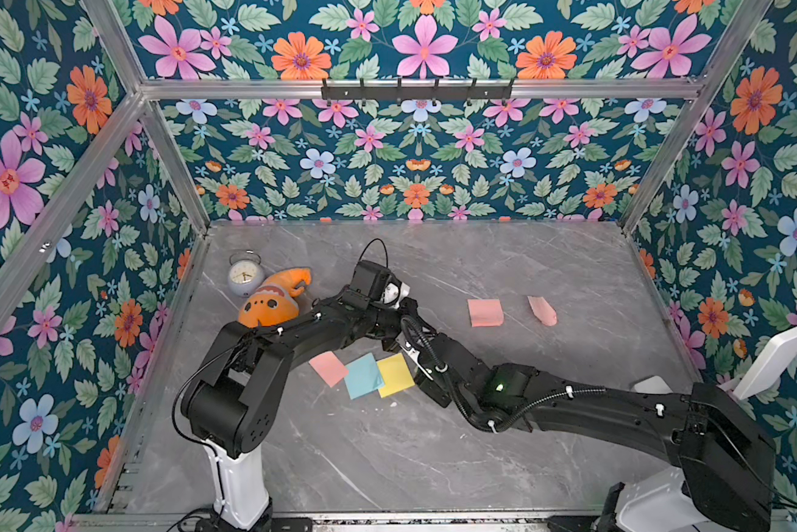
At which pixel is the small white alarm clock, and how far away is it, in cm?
(247, 275), 106.5 cm
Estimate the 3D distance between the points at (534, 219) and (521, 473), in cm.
69.8
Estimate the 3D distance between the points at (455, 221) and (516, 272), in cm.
23.7
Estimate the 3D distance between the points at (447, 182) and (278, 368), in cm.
79.2
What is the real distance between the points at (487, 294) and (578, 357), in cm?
24.5
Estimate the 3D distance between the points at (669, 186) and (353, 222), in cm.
81.4
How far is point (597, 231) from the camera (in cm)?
121.1
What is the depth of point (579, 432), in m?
0.531
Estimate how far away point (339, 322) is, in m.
0.679
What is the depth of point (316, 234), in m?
1.209
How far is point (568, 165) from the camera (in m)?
1.128
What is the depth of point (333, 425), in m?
0.881
